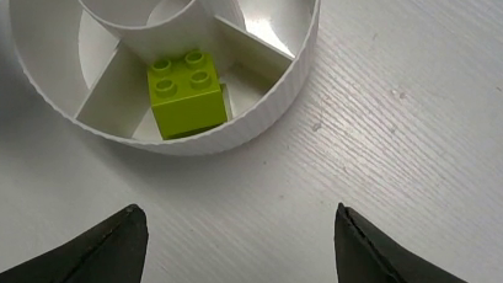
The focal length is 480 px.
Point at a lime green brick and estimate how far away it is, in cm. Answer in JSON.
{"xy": [187, 95], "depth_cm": 21.1}
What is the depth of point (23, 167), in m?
0.317
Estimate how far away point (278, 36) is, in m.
0.287
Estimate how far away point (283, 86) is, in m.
0.217
